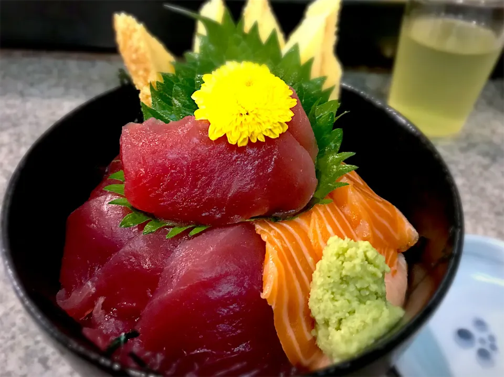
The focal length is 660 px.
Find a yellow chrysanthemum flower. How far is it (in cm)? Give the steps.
Position in the image: (243, 102)
Edges: (192, 96), (293, 106)
Apparent span = √((293 − 192)² + (106 − 96)²) = 101 px
Actual span ≈ 3.0 cm
Depth = focal length × actual span ÷ apparent span = 660 × 3.0 ÷ 101 = 19.6 cm
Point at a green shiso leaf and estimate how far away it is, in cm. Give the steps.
Position in the image: (281, 67)
Edges: (174, 65), (353, 153)
Apparent span = √((353 − 174)² + (153 − 65)²) = 199 px
Actual span ≈ 7.1 cm
Depth = focal length × actual span ÷ apparent span = 660 × 7.1 ÷ 199 = 23.5 cm
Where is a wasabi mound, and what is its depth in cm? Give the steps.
Position in the image: (350, 298)
Edges: (348, 358), (352, 240)
Apparent span = √((352 − 348)² + (358 − 240)²) = 118 px
Actual span ≈ 3.1 cm
Depth = focal length × actual span ÷ apparent span = 660 × 3.1 ÷ 118 = 17.3 cm
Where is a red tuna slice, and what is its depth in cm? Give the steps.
Position in the image: (212, 174)
Edges: (122, 161), (316, 185)
Apparent span = √((316 − 122)² + (185 − 161)²) = 195 px
Actual span ≈ 5.8 cm
Depth = focal length × actual span ÷ apparent span = 660 × 5.8 ÷ 195 = 19.6 cm
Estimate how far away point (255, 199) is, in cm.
19.7
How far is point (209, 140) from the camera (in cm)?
19.4
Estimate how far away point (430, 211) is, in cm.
21.0
